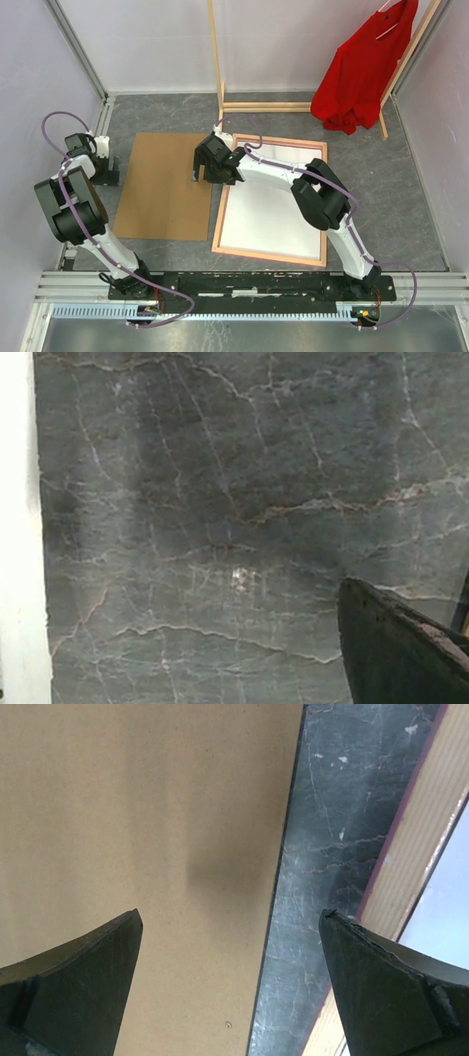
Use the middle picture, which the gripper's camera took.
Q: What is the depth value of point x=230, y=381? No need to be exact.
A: 14 centimeters
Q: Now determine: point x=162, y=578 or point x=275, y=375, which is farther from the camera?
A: point x=162, y=578
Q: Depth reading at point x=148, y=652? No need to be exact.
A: 17 centimeters
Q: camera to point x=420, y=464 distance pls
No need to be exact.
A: 14 centimeters
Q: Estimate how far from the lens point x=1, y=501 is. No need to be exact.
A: 17 centimeters
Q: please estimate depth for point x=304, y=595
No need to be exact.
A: 16 centimeters
